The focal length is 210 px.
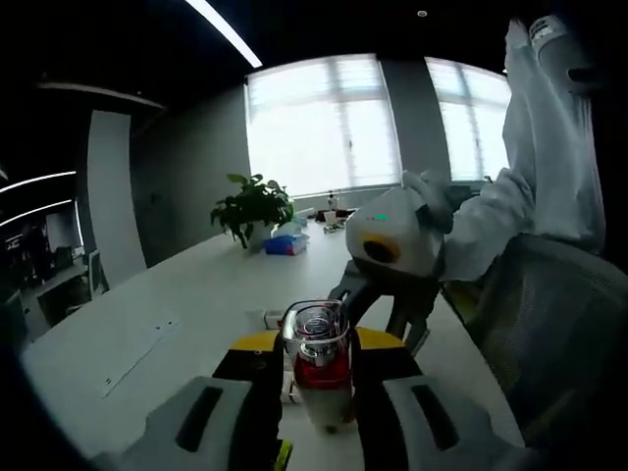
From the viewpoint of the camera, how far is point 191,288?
0.547 metres

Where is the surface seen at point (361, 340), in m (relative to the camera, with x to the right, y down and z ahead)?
(0.023, 0.055, 0.097)

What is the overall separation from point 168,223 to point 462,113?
15.103 feet

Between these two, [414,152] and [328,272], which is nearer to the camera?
[328,272]

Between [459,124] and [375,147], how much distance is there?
4.151ft

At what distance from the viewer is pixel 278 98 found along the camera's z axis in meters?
2.208

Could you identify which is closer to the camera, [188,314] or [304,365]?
[304,365]

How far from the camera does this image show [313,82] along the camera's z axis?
210.7cm

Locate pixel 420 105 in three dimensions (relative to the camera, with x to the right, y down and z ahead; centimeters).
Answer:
(126.2, -159.1, 195.8)

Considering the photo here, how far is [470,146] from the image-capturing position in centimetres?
198.9

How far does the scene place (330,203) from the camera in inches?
60.48

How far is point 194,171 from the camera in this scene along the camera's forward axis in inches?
97.96

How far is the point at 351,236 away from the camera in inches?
6.12

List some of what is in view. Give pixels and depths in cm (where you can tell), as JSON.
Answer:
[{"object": "white table", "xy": [187, 304], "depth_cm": 45.1}, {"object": "potted plant", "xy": [253, 208], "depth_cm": 87.3}, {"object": "skincare bottle", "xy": [316, 368], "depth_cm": 9.3}, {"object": "mesh chair", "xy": [550, 334]}, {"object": "small white box", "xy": [274, 320], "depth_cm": 34.5}, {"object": "blue box", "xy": [287, 244], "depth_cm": 77.7}]

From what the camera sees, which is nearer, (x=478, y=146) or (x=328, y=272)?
(x=328, y=272)

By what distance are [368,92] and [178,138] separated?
280.7cm

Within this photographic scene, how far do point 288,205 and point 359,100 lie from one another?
1.961 m

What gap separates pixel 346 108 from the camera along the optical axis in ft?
7.067
